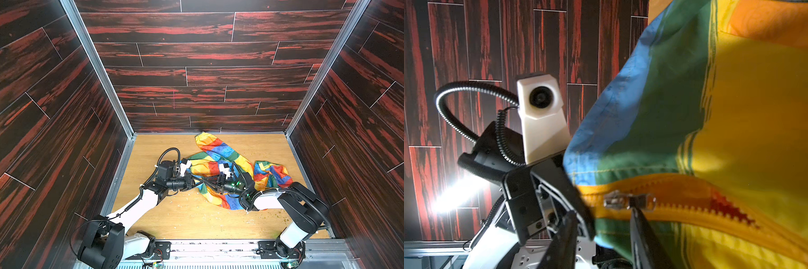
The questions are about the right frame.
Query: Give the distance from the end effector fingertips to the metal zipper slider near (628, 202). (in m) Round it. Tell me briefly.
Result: Around 0.02 m to the metal zipper slider near (628, 202).
